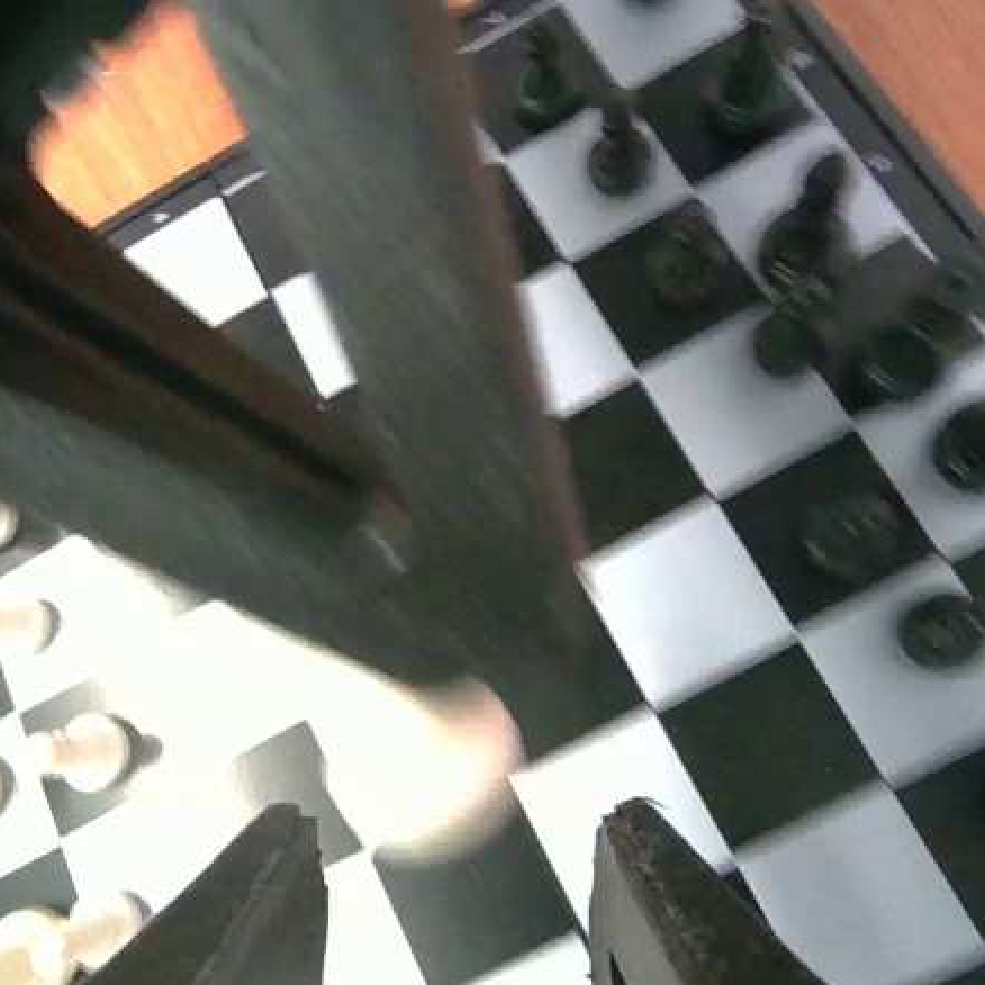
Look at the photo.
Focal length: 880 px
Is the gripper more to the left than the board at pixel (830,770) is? yep
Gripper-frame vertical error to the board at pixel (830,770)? 3.9 centimetres down
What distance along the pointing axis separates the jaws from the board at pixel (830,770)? 6.0 centimetres
